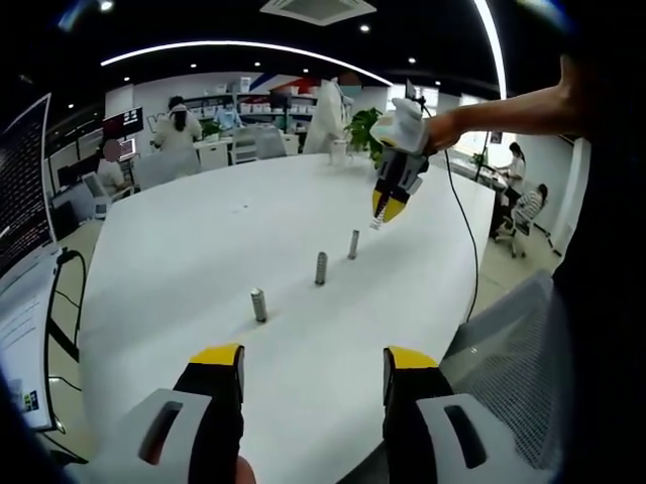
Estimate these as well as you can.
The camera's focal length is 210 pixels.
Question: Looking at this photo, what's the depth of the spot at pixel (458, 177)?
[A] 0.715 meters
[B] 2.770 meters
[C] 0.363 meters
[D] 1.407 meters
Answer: D

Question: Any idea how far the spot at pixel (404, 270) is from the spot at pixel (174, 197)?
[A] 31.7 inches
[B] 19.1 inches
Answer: A

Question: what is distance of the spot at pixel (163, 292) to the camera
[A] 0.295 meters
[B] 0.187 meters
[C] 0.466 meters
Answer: A

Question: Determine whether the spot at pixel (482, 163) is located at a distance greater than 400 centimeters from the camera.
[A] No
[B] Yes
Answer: A

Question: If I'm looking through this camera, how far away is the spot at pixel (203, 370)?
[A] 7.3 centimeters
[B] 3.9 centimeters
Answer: A

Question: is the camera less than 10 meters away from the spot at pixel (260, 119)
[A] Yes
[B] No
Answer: A

